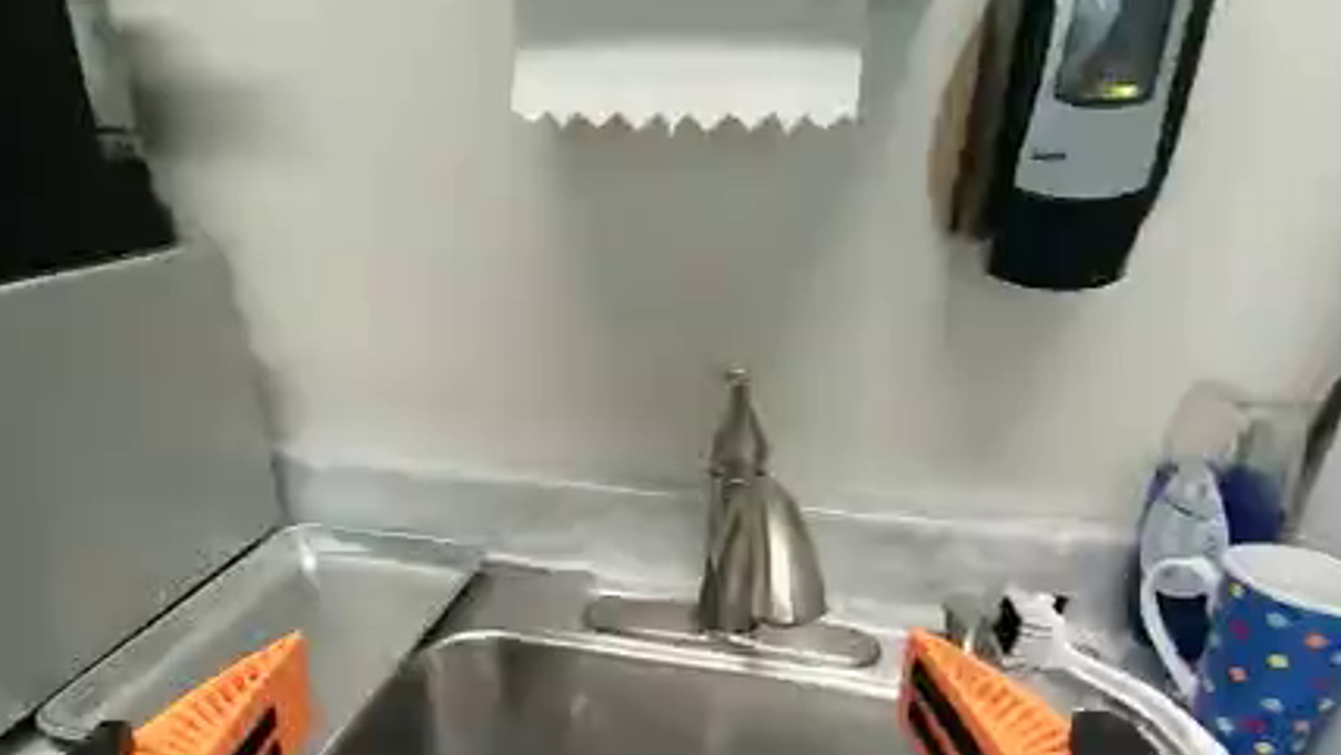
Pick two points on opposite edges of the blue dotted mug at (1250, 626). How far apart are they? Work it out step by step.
Physical span: about 12.8 cm
Edges: (1198, 714), (1296, 550)
Apparent span = sqrt((1296 - 1198)^2 + (714 - 550)^2) = 191 px
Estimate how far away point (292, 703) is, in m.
0.17
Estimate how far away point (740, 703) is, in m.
0.63
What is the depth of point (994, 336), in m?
0.62
